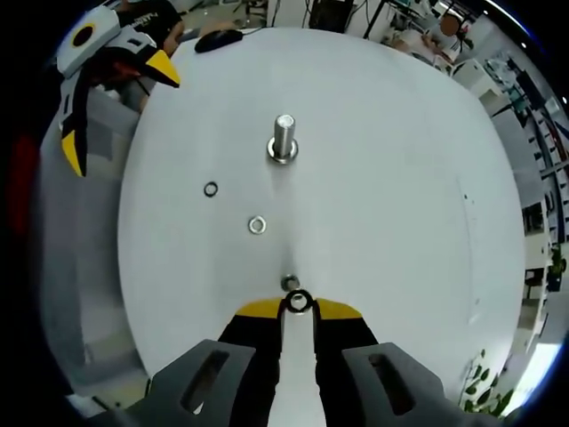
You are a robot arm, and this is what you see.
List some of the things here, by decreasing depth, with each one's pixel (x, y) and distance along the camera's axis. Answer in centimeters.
1. silver metal washer: [289, 157]; 20.4 cm
2. silver metal washer: [257, 225]; 20.3 cm
3. silver metal bolt: [289, 283]; 19.0 cm
4. silver metal bolt: [282, 148]; 18.8 cm

